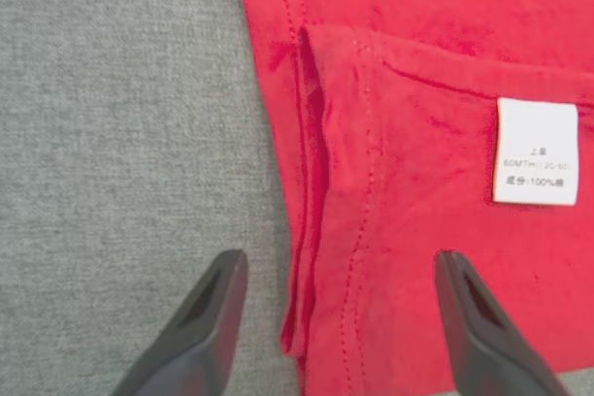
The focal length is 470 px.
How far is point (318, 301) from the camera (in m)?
0.13
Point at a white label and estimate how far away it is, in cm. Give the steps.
Position in the image: (536, 154)
Endpoints: (534, 203), (539, 102)
Span in the image = sqrt((539 - 534)^2 + (203 - 102)^2) = 101 px
Real span ≈ 3.2 cm
Distance from the camera = focal length * real span / span in the image = 470 * 3.2 / 101 = 14.9 cm
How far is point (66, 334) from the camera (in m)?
0.12
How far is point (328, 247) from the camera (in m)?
0.13
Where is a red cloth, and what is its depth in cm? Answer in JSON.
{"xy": [432, 9], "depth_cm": 14.8}
